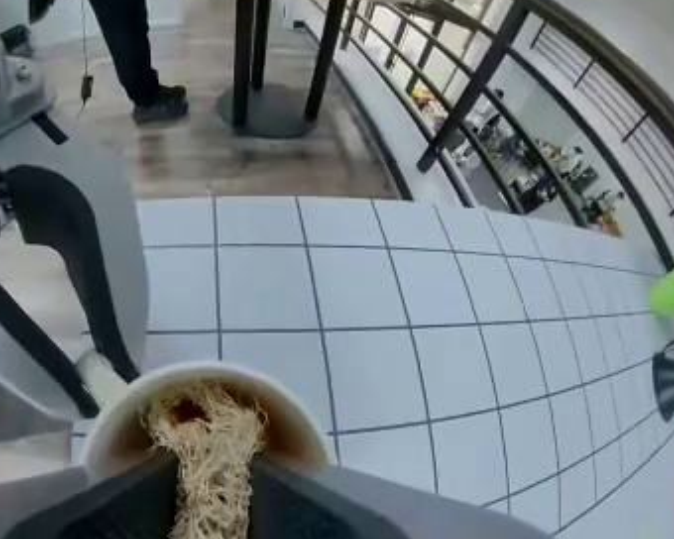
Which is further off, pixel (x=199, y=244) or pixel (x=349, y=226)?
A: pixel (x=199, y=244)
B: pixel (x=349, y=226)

B: pixel (x=349, y=226)

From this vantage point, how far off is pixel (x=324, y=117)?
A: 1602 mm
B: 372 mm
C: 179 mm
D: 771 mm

A: 1602 mm

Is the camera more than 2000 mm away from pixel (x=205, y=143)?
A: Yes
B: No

B: No

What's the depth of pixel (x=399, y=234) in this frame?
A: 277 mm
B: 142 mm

A: 277 mm

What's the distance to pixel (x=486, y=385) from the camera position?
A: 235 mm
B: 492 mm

A: 235 mm

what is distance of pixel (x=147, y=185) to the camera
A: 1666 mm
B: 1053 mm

B: 1053 mm

